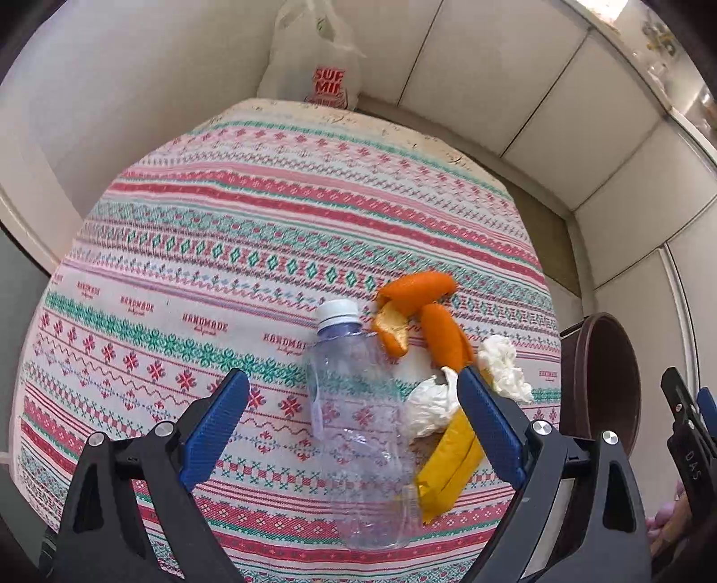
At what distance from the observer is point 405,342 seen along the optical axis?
22.3 centimetres

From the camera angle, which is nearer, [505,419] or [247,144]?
[505,419]

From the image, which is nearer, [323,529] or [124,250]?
[323,529]

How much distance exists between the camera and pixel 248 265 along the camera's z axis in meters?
0.23

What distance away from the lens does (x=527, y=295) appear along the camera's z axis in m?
0.30

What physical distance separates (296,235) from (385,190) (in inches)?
4.97

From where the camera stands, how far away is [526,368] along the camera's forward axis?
0.827ft

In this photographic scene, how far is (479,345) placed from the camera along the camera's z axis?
0.23m

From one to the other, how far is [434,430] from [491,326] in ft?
0.43

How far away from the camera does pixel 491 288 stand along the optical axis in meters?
0.29

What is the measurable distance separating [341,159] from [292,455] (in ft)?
1.07

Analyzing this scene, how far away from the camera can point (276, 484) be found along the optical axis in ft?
0.55

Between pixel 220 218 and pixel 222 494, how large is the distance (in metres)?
0.25

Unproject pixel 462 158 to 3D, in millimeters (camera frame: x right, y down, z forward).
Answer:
(184, -233, 397)

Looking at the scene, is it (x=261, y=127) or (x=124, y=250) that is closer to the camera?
(x=124, y=250)

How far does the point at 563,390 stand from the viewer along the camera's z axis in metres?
0.27

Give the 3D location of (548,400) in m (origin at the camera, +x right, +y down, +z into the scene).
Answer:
(0.226, 0.120, 0.245)
